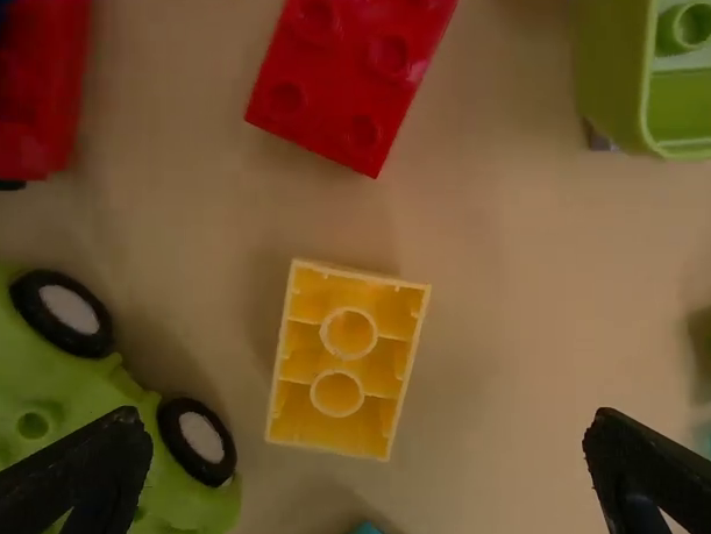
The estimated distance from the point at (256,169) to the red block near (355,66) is 40 mm.
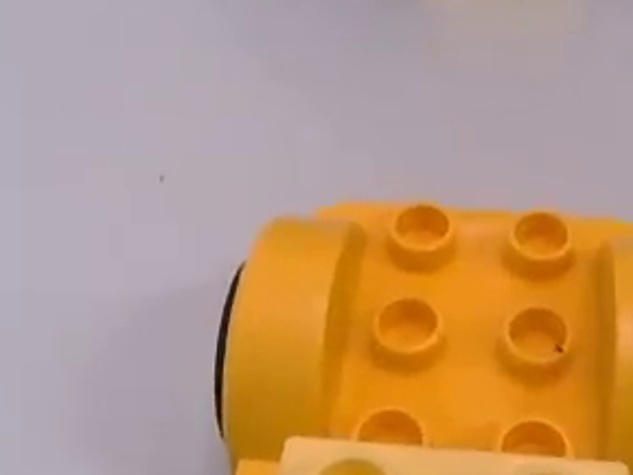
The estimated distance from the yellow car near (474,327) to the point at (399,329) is 9 mm.
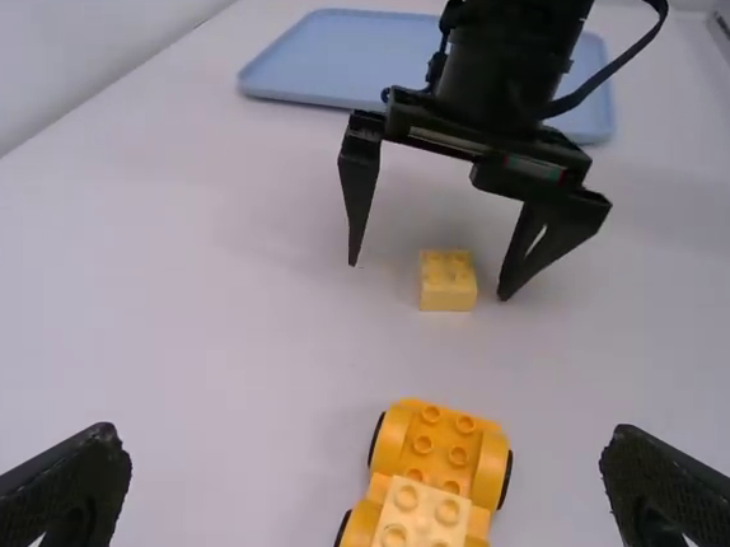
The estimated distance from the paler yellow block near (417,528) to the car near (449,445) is 49 mm.
